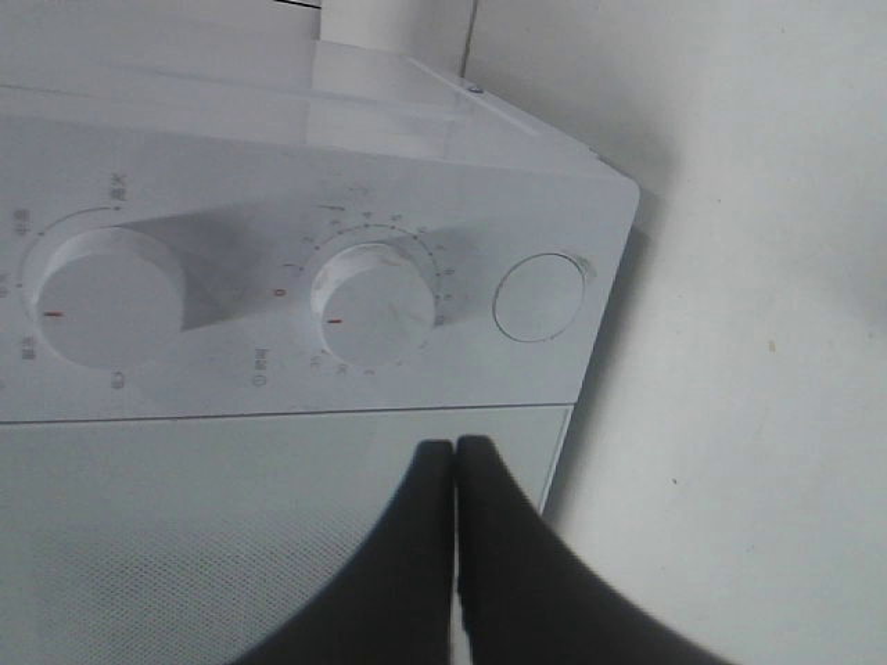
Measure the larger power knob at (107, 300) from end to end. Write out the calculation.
True size ≈ 4.1 cm
Edges: (104, 367), (111, 227)
Apparent size = √((111 - 104)² + (367 - 227)²) = 140 px
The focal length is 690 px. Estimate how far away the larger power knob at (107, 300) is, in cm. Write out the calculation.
Depth = focal length · true size / apparent size = 690 · 4.1 / 140 = 20.2 cm
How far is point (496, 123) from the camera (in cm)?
29.1
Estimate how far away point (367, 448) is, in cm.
25.3
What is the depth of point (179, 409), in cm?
22.6
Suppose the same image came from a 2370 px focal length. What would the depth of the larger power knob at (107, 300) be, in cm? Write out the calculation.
Depth = focal length · true size / apparent size = 2370 · 4.1 / 140 = 69.4 cm
